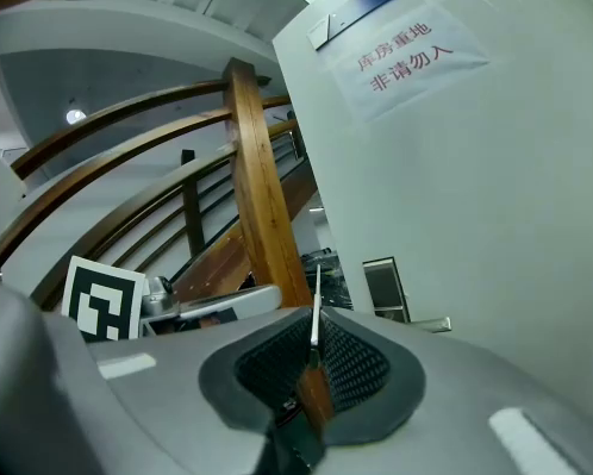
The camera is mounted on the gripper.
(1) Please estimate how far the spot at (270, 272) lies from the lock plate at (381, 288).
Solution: ~41.0 cm
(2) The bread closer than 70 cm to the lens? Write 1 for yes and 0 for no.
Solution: I can't see the bread here.
